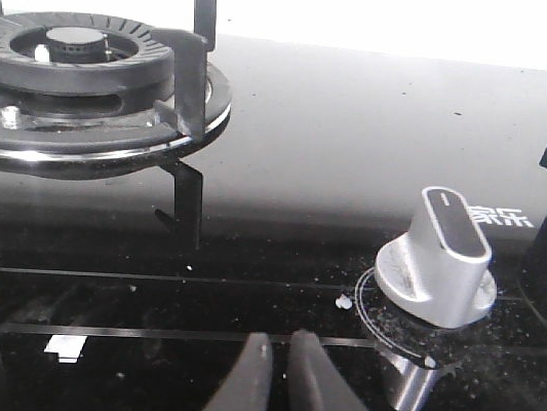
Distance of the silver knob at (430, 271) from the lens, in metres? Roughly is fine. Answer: about 0.17 metres
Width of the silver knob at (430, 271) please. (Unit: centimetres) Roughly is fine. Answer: about 4 centimetres
